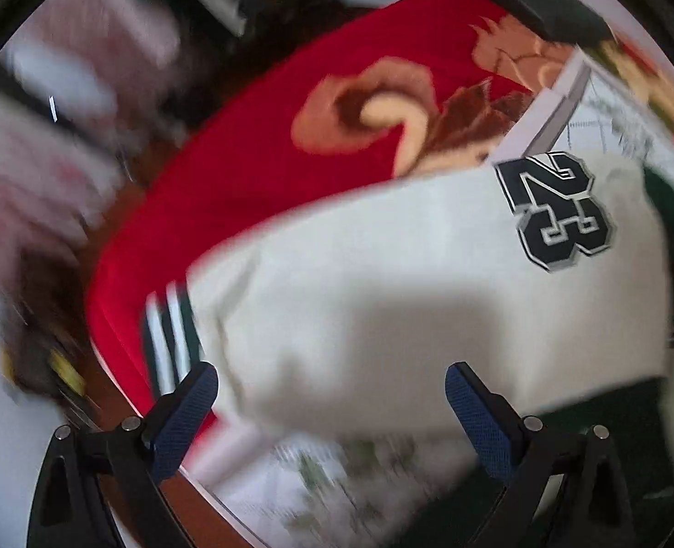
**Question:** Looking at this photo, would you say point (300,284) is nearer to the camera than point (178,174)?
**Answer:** Yes.

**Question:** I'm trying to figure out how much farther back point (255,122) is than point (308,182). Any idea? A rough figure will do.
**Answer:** 3 cm.

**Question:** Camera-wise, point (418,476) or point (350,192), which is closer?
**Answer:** Point (418,476).

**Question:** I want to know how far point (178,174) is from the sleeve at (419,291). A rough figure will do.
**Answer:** 27 cm.

